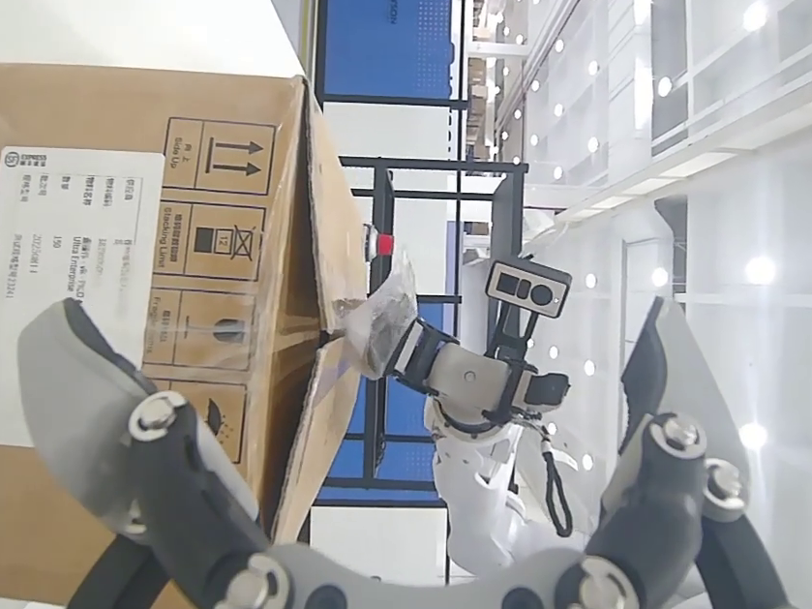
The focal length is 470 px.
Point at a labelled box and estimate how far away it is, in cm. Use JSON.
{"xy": [207, 155], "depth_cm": 19.5}
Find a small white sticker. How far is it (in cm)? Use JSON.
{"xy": [74, 219], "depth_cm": 18.9}
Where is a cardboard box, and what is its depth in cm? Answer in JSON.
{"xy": [190, 204], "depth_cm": 19.2}
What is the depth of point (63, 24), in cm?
26.0
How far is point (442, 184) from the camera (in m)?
3.262
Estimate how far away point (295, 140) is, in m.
0.198
